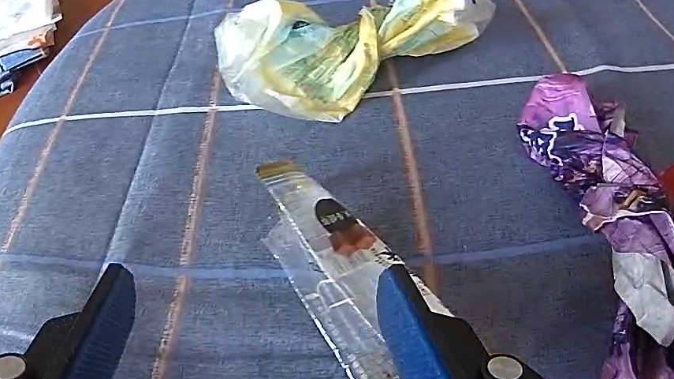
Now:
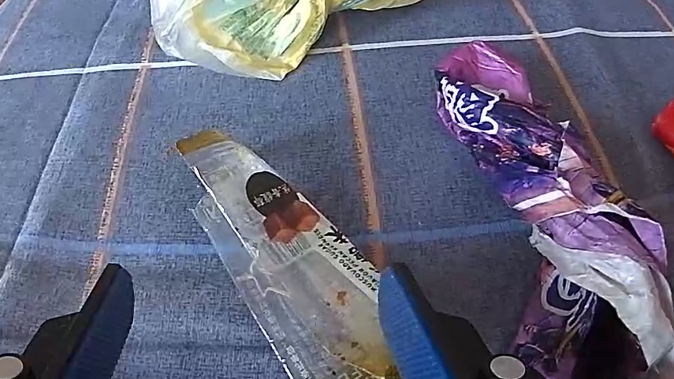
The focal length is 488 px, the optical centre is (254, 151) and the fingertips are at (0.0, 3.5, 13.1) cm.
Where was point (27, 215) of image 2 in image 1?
[111, 245]
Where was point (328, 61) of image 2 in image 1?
[380, 104]
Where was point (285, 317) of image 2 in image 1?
[347, 330]
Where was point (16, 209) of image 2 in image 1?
[100, 239]
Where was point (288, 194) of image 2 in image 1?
[349, 218]
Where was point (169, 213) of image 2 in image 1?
[245, 242]
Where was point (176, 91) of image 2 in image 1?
[244, 132]
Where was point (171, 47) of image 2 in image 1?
[241, 93]
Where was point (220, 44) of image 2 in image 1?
[284, 90]
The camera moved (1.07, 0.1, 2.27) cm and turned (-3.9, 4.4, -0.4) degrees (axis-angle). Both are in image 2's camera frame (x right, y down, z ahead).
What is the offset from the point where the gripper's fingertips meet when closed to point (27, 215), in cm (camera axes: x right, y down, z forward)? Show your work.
Match in image 1: (111, 245)
Lens distortion: too large to triangulate
Depth by eye ≈ 16.6 cm
Right of the camera ≈ -8.4 cm
Down from the camera ≈ 2.4 cm
From the fingertips = (right, down, depth) − fingertips = (-8.4, 2.4, 16.6) − (0.0, 3.5, 13.1) = (-8.4, -1.1, 3.5) cm
Is that point where the fingertips would close? no
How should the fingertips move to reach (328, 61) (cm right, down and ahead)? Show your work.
Match in image 1: (380, 104)
Lens distortion: too large to triangulate
Depth by eye ≈ 19.8 cm
Right of the camera = (x − centre x) × depth ÷ focal length = (328 − 254) × 19.8 ÷ 488 = 3.0 cm
Down from the camera = (y − centre y) × depth ÷ focal length = (61 − 151) × 19.8 ÷ 488 = -3.7 cm
From the fingertips = (right, down, depth) − fingertips = (3.0, -3.7, 19.8) − (0.0, 3.5, 13.1) = (3.0, -7.2, 6.7) cm
Is that point where the fingertips would close? no
